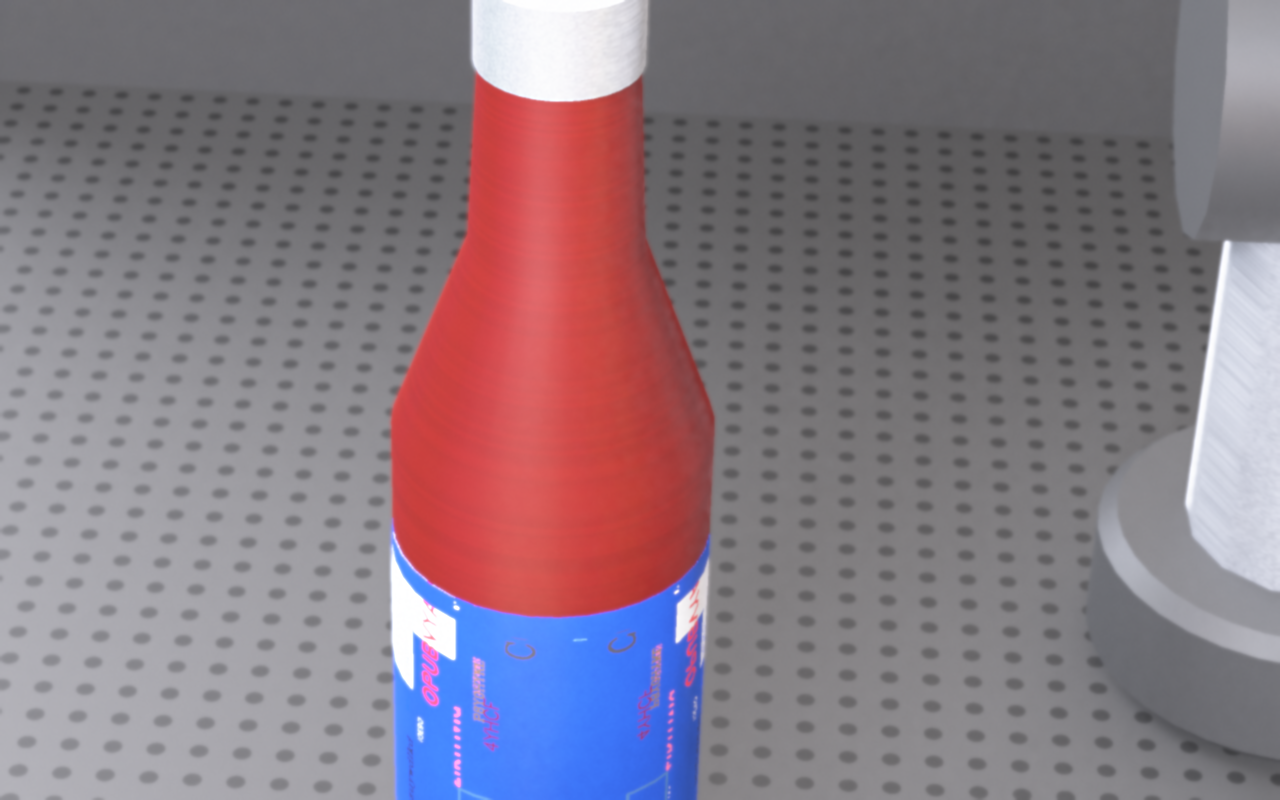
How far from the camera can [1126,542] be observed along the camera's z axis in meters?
0.774

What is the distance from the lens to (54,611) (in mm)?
798

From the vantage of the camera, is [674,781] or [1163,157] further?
[1163,157]

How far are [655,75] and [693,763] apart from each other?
0.368m

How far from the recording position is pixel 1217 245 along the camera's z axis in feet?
3.106

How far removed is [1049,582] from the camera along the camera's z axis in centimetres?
81.8

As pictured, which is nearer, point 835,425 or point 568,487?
point 568,487

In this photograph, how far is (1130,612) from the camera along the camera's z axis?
768mm

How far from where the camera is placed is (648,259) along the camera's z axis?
605 millimetres

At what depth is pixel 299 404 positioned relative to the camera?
0.870 m

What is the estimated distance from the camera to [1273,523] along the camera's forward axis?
752 mm

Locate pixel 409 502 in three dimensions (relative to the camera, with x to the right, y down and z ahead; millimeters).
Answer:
(-42, 19, 620)

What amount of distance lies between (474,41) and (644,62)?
0.029 m

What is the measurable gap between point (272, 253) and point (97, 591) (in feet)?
0.505

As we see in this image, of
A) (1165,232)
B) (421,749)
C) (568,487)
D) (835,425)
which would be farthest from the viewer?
(1165,232)

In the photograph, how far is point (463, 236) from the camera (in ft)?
3.081

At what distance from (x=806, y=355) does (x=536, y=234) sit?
0.315 meters

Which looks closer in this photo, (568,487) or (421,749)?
(568,487)

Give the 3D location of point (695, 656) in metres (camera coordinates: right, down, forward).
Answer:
(0.011, 0.049, 0.646)

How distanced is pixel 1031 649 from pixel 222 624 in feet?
0.622

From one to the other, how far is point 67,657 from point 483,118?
251 mm

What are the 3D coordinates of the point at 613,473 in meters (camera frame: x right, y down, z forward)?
(-0.005, 0.013, 0.604)

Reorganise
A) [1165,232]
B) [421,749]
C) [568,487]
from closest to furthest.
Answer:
[568,487]
[421,749]
[1165,232]
